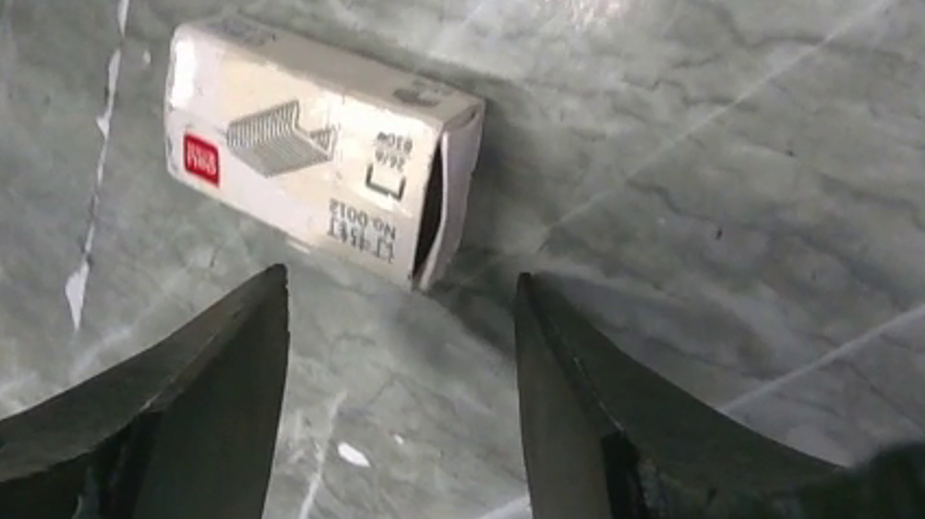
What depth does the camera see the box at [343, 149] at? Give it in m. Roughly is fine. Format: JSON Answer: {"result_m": 0.14}
